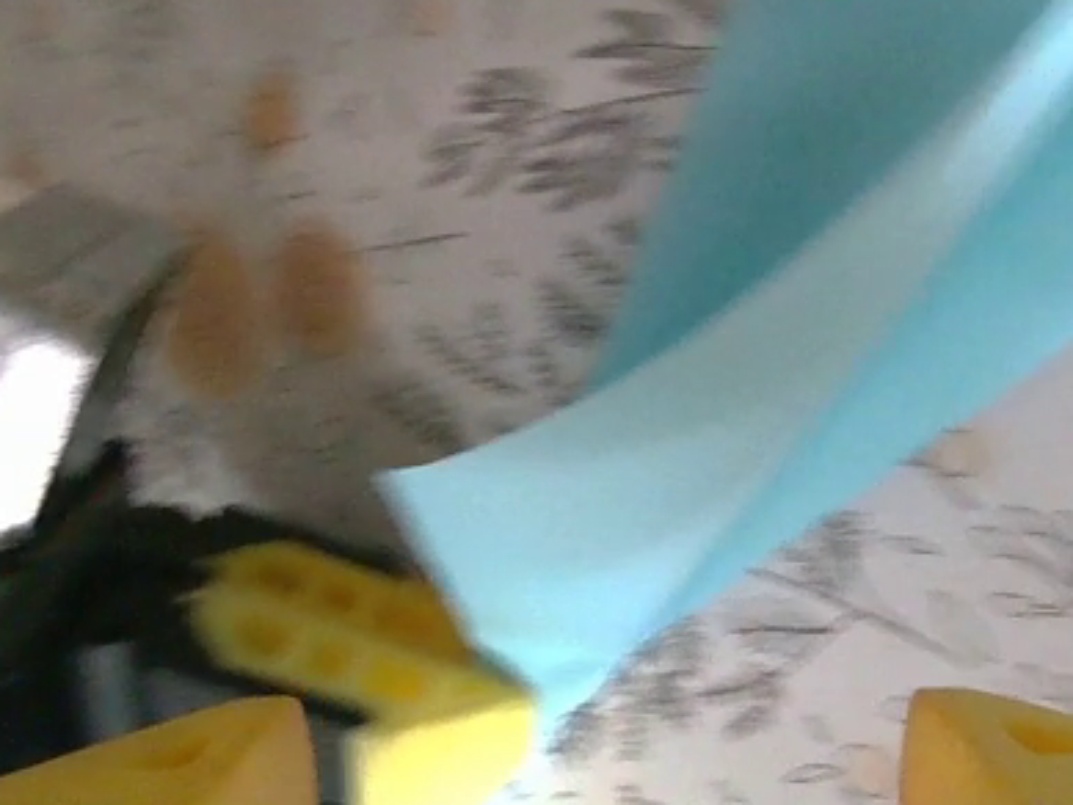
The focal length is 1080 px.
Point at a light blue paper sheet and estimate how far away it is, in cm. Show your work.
Position in the image: (958, 141)
Edges: (731, 28), (995, 395)
Apparent size = √((995 - 731)² + (395 - 28)²) = 452 px
True size ≈ 6.5 cm
Distance from the camera = focal length × true size / apparent size = 1080 × 6.5 / 452 = 15.5 cm
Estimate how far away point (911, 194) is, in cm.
14.7
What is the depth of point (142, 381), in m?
0.270
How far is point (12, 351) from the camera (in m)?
0.149
